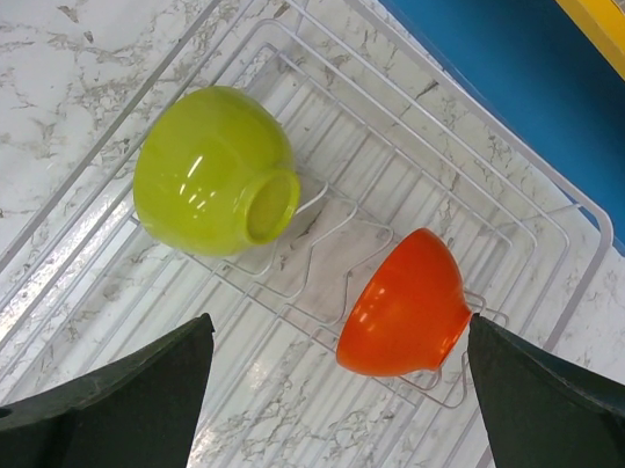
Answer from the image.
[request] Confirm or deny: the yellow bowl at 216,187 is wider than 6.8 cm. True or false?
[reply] true
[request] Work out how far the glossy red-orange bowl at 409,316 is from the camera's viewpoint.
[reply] roughly 27.4 cm
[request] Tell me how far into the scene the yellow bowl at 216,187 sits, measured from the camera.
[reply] roughly 25.2 cm
